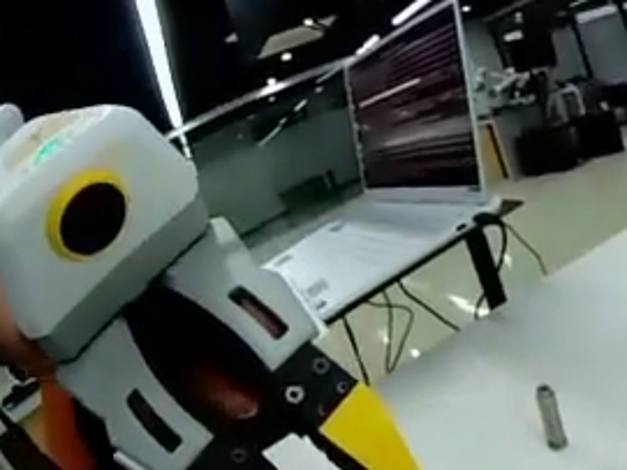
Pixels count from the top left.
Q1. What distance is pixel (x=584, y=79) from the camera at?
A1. Its depth is about 4714 millimetres.

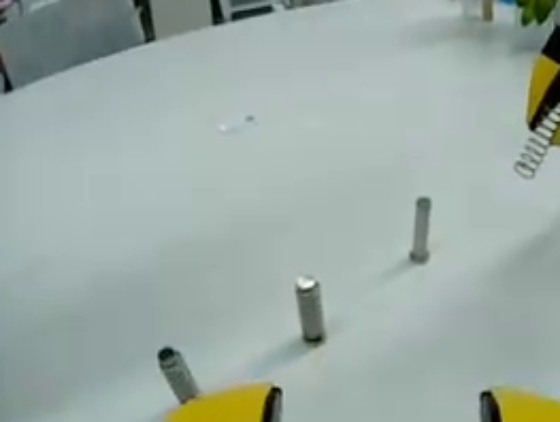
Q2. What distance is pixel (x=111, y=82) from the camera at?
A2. Its depth is about 843 millimetres.

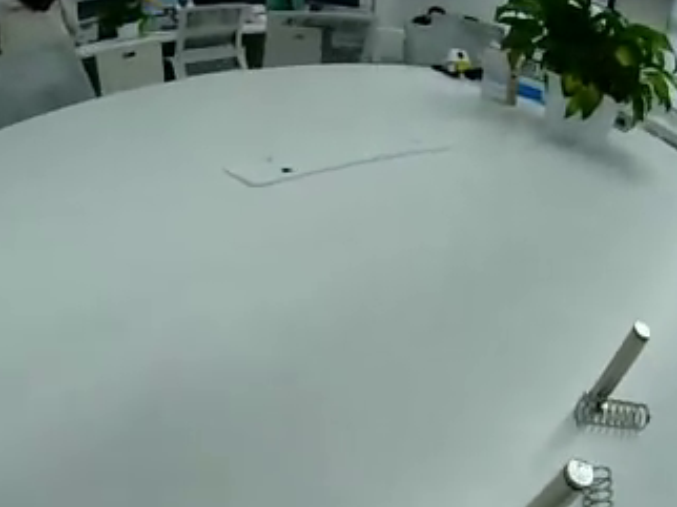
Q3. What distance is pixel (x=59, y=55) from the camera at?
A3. Its depth is about 918 millimetres.

